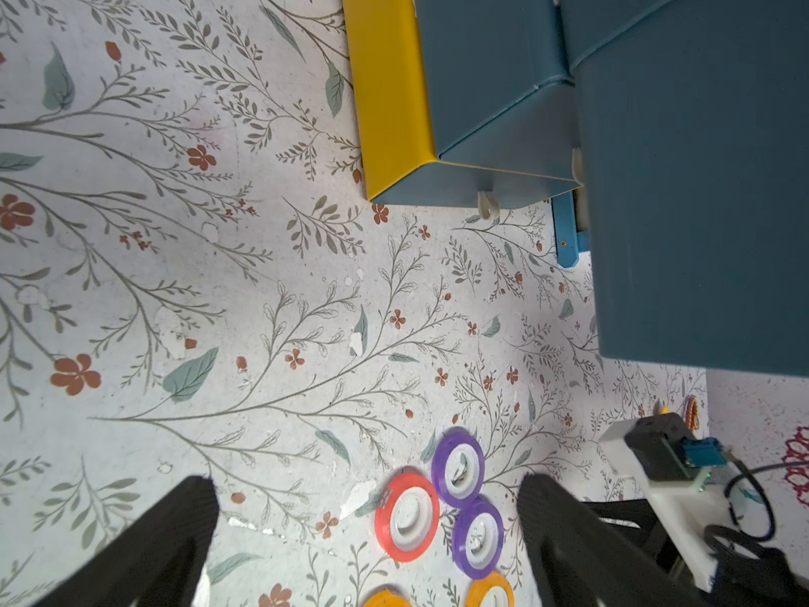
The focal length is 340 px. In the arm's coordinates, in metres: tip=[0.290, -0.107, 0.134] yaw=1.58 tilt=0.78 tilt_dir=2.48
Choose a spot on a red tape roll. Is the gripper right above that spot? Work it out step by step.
Red tape roll: at (405, 542)
Going straight down, the gripper lands at: (263, 414)
Gap right in the image: about 0.103 m
Gap up in the image: about -0.095 m
Image right, in the arm's axes = (cos(yaw), sin(yaw)) = (cos(1.58), sin(1.58)) = (-0.009, 1.000)
Image up, in the arm's axes = (-sin(yaw), cos(yaw)) = (-1.000, -0.009)
Move = gap right * image right + gap up * image up = 0.103 * (-0.009, 1.000) + (-0.095) * (-1.000, -0.009) = (0.094, 0.104) m
Goal = tip + move = (0.290, -0.107) + (0.094, 0.104) = (0.384, -0.003) m
Distance to move = sqrt(0.094^2 + 0.104^2) = 0.140 m
Lined up (within 0.02 m)? 0.140 >= 0.02, so no
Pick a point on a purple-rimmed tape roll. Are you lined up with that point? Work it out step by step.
Purple-rimmed tape roll: at (479, 532)
Going straight down, the gripper lands at: (263, 414)
Gap right in the image: about 0.180 m
Gap up in the image: about -0.109 m
Image right, in the arm's axes = (cos(yaw), sin(yaw)) = (cos(1.58), sin(1.58)) = (-0.009, 1.000)
Image up, in the arm's axes = (-sin(yaw), cos(yaw)) = (-1.000, -0.009)
Move = gap right * image right + gap up * image up = 0.180 * (-0.009, 1.000) + (-0.109) * (-1.000, -0.009) = (0.107, 0.181) m
Goal = tip + move = (0.290, -0.107) + (0.107, 0.181) = (0.397, 0.074) m
Distance to move = sqrt(0.107^2 + 0.181^2) = 0.210 m
Lined up (within 0.02 m)? 0.210 >= 0.02, so no
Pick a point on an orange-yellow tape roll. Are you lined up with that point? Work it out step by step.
Orange-yellow tape roll: at (492, 587)
Going straight down, the gripper lands at: (263, 414)
Gap right in the image: about 0.196 m
Gap up in the image: about -0.154 m
Image right, in the arm's axes = (cos(yaw), sin(yaw)) = (cos(1.58), sin(1.58)) = (-0.009, 1.000)
Image up, in the arm's axes = (-sin(yaw), cos(yaw)) = (-1.000, -0.009)
Move = gap right * image right + gap up * image up = 0.196 * (-0.009, 1.000) + (-0.154) * (-1.000, -0.009) = (0.152, 0.197) m
Goal = tip + move = (0.290, -0.107) + (0.152, 0.197) = (0.442, 0.090) m
Distance to move = sqrt(0.152^2 + 0.197^2) = 0.249 m
Lined up (within 0.02 m)? 0.249 >= 0.02, so no
